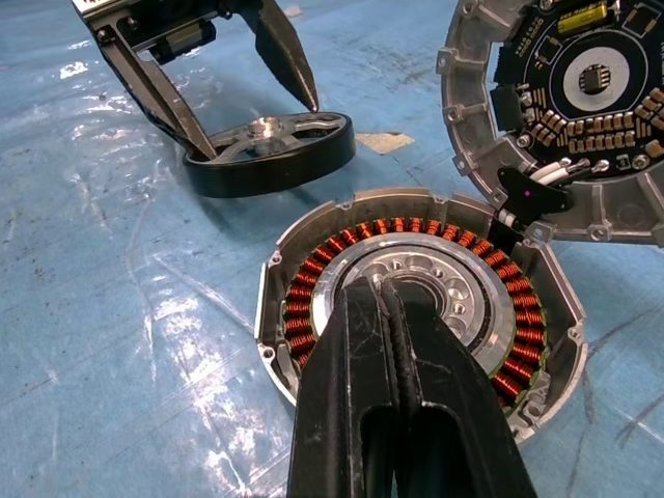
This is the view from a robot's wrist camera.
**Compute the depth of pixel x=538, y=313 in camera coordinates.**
Maybe 0.119 m.

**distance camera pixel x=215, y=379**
It's roughly 0.143 m from the lens.

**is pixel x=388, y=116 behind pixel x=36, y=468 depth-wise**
yes

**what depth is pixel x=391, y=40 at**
0.340 m.

